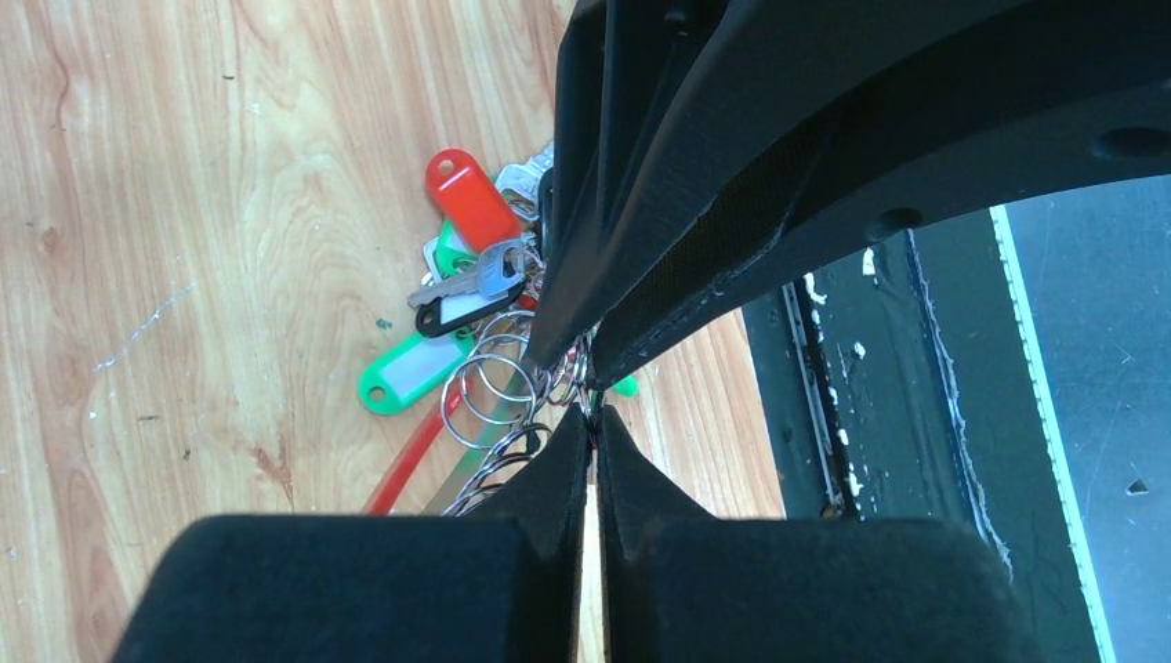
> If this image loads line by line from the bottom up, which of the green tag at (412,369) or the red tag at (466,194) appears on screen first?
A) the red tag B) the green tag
B
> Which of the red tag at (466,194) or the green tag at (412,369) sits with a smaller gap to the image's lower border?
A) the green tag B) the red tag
A
